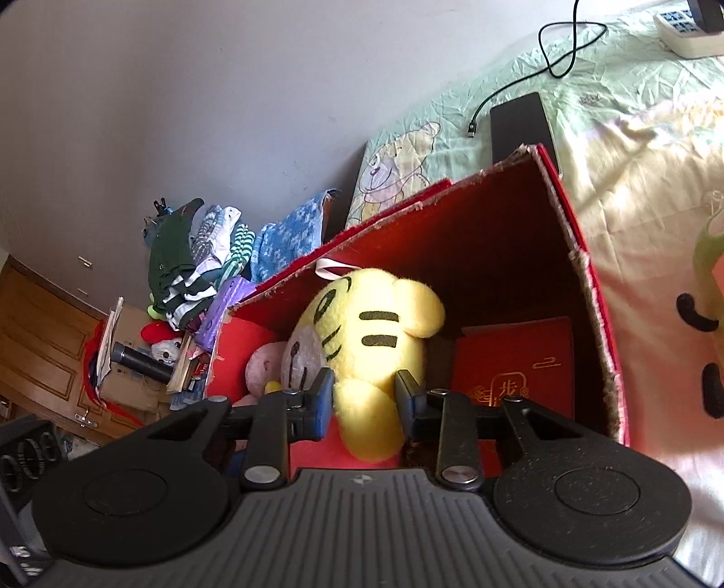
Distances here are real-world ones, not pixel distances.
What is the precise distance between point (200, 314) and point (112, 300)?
148.5cm

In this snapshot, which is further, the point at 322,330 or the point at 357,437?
the point at 322,330

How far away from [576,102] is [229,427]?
0.427 m

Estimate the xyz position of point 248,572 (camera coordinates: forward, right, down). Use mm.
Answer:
(33, -16, 39)

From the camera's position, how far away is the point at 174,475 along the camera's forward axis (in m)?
0.051

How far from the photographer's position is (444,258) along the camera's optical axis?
0.699 feet

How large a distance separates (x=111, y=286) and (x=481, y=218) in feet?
6.218

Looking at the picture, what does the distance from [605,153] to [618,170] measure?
0.096 feet

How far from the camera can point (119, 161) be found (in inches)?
27.40

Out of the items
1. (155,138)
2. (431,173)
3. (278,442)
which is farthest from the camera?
(155,138)

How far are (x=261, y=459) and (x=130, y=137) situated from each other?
0.904 meters

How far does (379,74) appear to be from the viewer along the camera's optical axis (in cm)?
48.7

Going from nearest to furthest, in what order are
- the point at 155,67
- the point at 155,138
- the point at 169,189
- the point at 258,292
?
the point at 258,292
the point at 155,67
the point at 155,138
the point at 169,189

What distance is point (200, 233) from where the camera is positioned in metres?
0.653

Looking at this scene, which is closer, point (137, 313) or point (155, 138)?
point (155, 138)

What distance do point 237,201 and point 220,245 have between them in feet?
0.656

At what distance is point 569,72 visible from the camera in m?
0.306

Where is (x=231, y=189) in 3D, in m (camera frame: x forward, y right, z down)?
(0.773, -0.332, -0.264)

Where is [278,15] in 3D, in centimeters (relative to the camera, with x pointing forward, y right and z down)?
(39.5, -13.9, -45.3)

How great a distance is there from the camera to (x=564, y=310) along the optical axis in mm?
184

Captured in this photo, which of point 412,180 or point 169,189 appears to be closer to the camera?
point 412,180

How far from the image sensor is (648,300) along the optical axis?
0.561 ft

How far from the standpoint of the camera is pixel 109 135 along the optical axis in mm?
614
